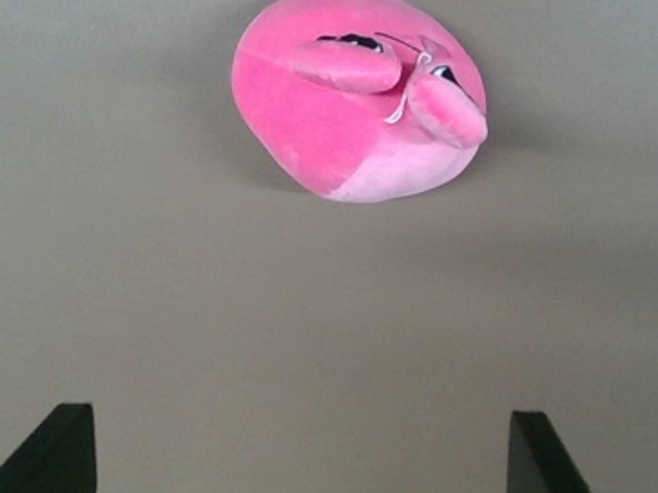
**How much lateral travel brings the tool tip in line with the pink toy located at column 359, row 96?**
1.8 centimeters right.

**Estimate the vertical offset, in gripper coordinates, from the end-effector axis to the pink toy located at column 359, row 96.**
9.5 centimeters up.

